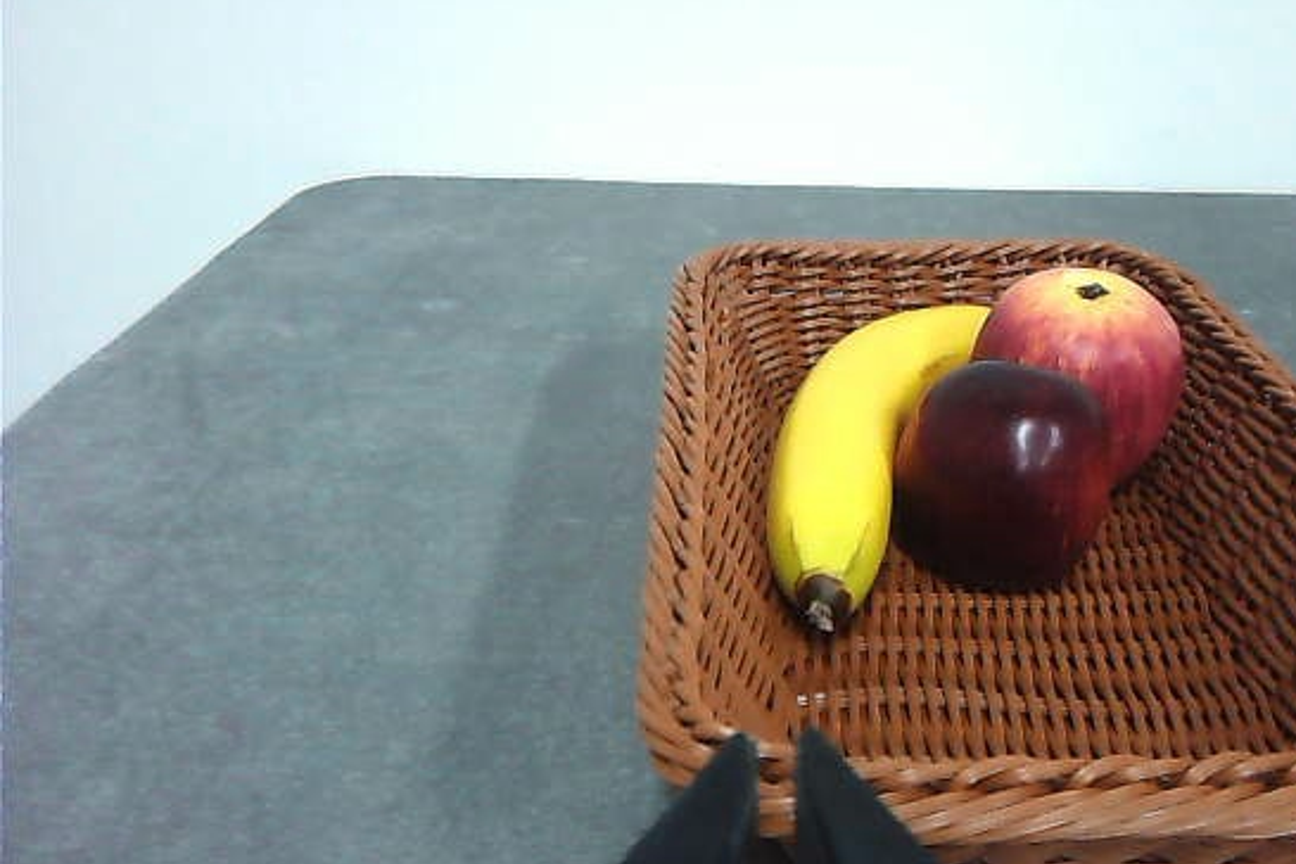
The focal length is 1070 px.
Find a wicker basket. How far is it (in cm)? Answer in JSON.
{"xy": [1069, 801], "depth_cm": 19.5}
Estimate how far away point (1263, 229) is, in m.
0.665
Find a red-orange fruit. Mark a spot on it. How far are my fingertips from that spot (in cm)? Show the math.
Where the fingertips would meet: pixel (786, 763), depth ≈ 12.3 cm
Red-orange fruit: pixel (1093, 350), depth ≈ 33.6 cm
Ahead = object depth - fingertip depth = 33.6 - 12.3 = 21.3 cm
Right of the fingertips ≈ 9.7 cm
Down from the fingertips ≈ -7.8 cm
Total distance = √(ahead² + right² + down²) = √(21.3² + 9.7² + (-7.8)²) = 24.7 cm
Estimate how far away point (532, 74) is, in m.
0.678
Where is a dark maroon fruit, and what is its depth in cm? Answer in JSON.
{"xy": [1002, 468], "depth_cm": 30.1}
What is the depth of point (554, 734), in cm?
28.6
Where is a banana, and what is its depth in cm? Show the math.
Position in the image: (843, 442)
Edges: (783, 418), (892, 464)
Size in the image = √((892 - 783)² + (464 - 418)²) = 118 px
Physical size ≈ 3.9 cm
Distance = focal length × physical size / size in the image = 1070 × 3.9 / 118 = 35.4 cm
